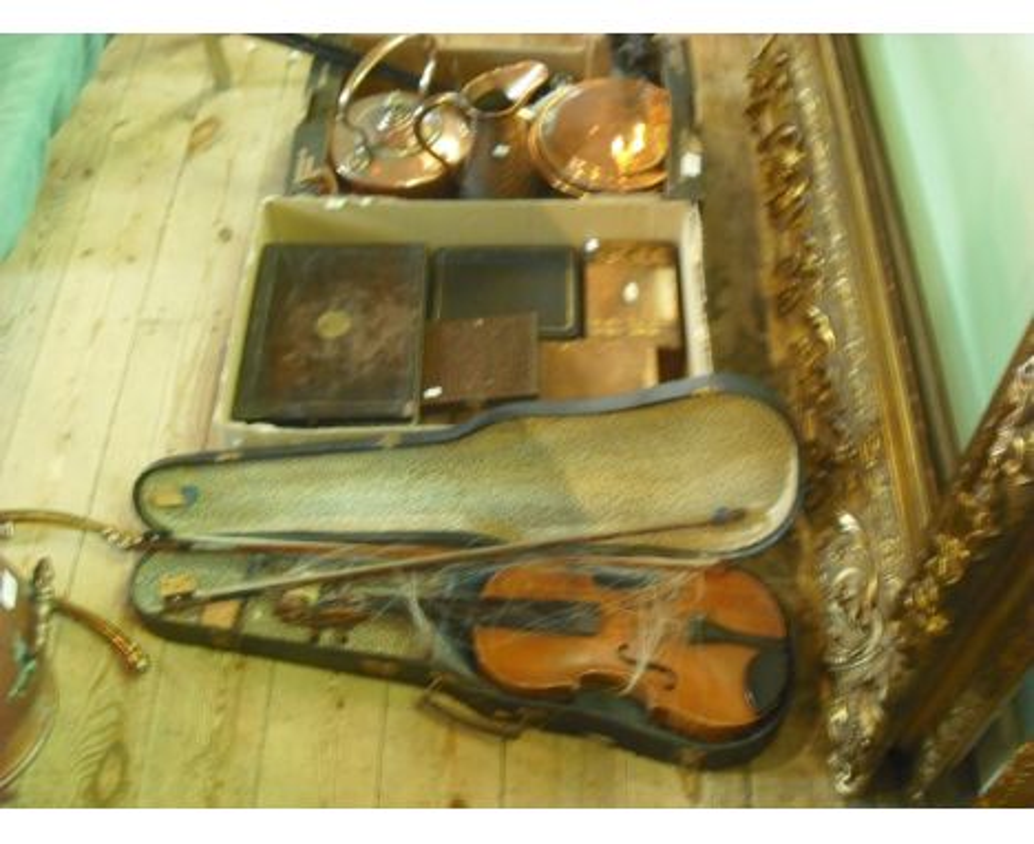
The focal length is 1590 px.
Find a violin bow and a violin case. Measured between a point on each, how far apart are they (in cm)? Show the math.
Violin bow: pixel (431, 562), depth ≈ 190.3 cm
Violin case: pixel (489, 502), depth ≈ 192.4 cm
Gap in the image plane ≈ 9.8 cm
Depth gap = 192.4 − 190.3 = 2.1 cm
Total distance = √(gap in the image plane² + depth gap²) = √(9.8² + 2.1²) = 10.0 cm
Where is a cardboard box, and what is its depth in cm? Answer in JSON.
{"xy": [456, 233], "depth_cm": 217.7}
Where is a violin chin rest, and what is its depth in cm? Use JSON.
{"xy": [767, 679], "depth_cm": 185.4}
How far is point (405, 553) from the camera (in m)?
1.929
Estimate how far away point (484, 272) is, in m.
2.157
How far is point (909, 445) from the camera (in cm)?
172.3
